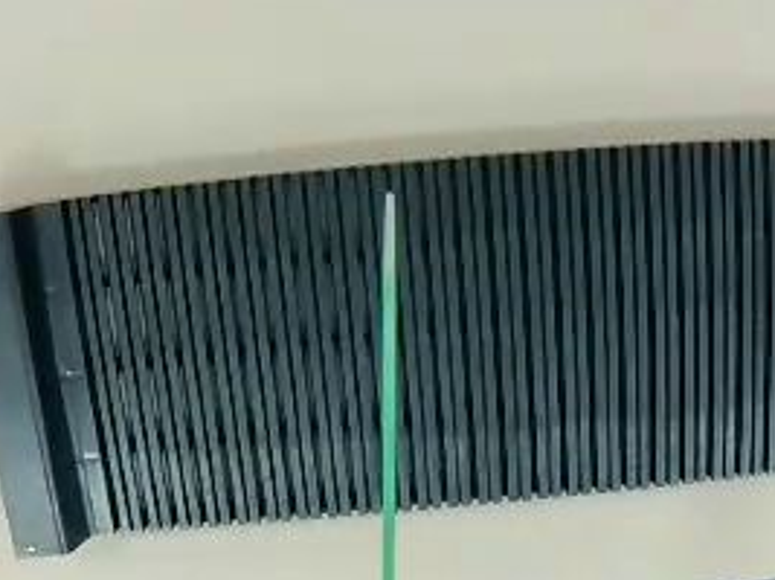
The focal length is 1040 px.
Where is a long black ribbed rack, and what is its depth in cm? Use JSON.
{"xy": [660, 343], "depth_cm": 51.1}
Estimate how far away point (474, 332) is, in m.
0.511
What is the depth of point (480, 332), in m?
0.512
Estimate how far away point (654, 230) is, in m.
0.495
